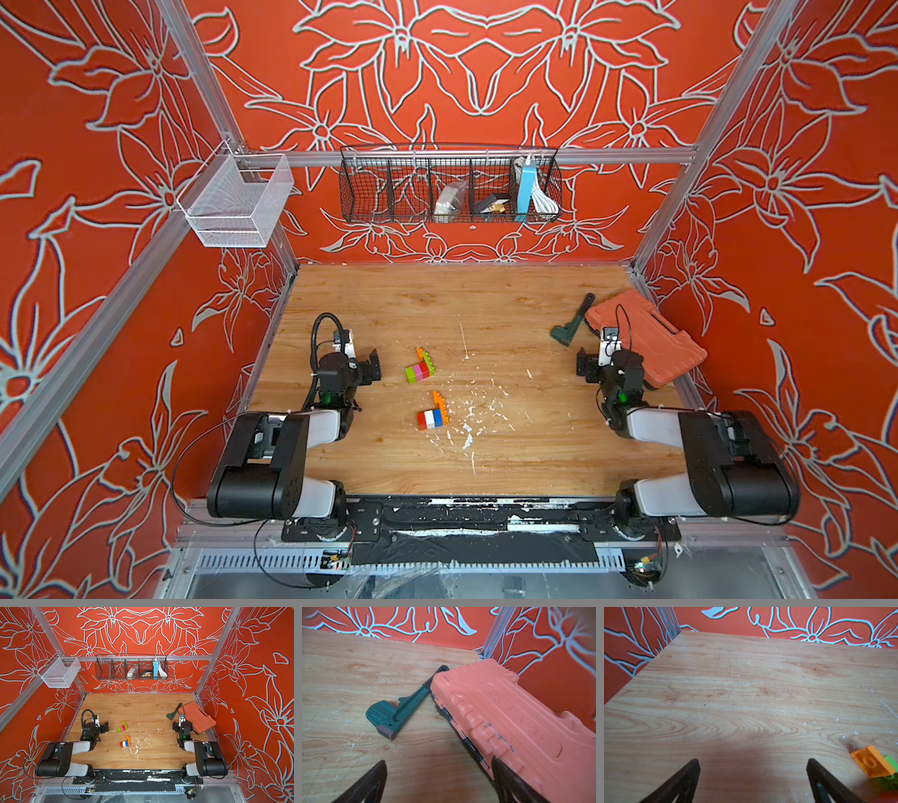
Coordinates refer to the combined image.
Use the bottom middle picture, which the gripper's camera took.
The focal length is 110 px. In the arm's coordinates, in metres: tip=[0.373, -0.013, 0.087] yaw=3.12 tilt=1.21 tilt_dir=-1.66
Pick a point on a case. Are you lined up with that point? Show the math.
Case: at (515, 717)
Spot straight below the gripper: (430, 781)
Offset right in the picture ≈ 0.125 m
Offset up in the picture ≈ 0.077 m
Picture right, in the arm's axes = (cos(yaw), sin(yaw)) = (cos(3.12), sin(3.12)) = (-1.000, 0.022)
Picture up, in the arm's axes = (-sin(yaw), cos(yaw)) = (-0.022, -1.000)
Move = offset right · picture right + offset up · picture up = 0.125 · (-1.000, 0.022) + 0.077 · (-0.022, -1.000) = (-0.127, -0.074) m
New position = tip + move = (0.373, -0.013) + (-0.127, -0.074) = (0.246, -0.087) m
Distance to move = √((-0.127)² + (-0.074)²) = 0.147 m
Lined up (within 0.02 m)? 0.147 ≥ 0.02, so no
